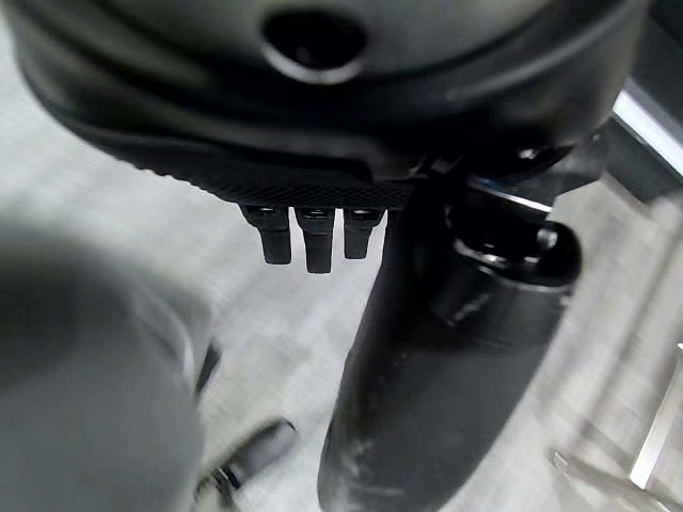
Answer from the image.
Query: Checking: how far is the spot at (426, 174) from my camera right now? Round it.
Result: roughly 6cm
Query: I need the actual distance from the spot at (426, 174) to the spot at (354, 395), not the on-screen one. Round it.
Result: roughly 5cm
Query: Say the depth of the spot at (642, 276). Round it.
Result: roughly 79cm
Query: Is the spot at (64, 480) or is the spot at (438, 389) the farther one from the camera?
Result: the spot at (64, 480)
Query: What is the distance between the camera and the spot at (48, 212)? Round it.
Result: roughly 53cm
